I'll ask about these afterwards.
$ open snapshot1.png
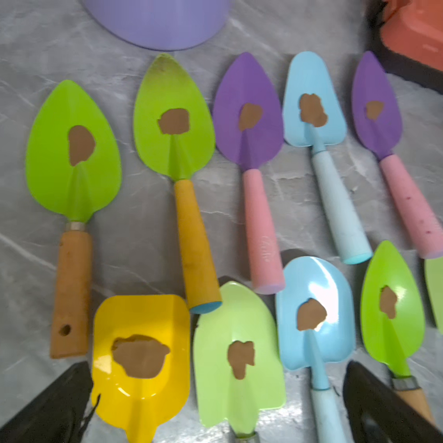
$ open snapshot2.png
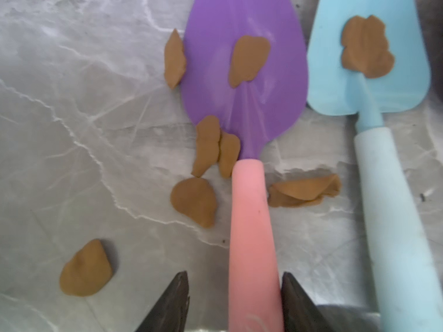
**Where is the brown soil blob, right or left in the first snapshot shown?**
Left.

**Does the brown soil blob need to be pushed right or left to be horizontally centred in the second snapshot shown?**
Left.

